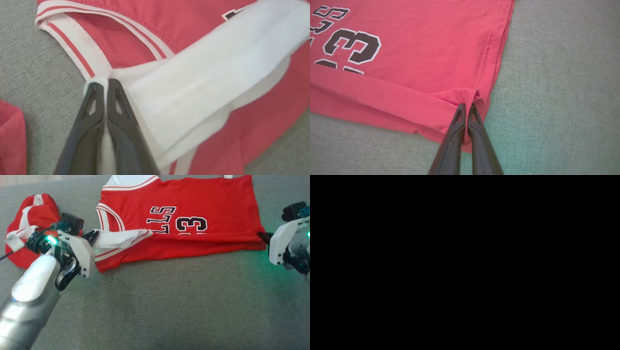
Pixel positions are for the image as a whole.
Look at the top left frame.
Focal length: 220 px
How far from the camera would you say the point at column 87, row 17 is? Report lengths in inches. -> 6.6
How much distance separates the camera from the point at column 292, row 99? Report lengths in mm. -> 167
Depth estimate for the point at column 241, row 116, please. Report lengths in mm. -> 148
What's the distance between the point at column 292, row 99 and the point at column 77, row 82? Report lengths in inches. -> 5.7
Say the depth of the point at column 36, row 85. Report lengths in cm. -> 14.8
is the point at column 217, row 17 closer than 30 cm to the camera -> yes
